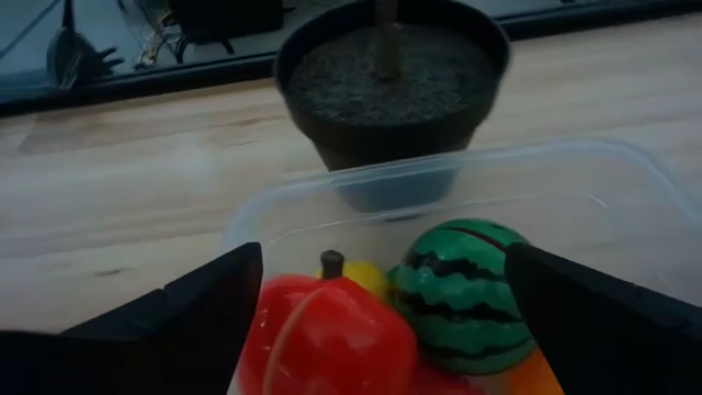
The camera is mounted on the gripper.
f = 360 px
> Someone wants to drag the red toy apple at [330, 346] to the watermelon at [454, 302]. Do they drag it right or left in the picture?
right
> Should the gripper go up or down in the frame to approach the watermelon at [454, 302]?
down
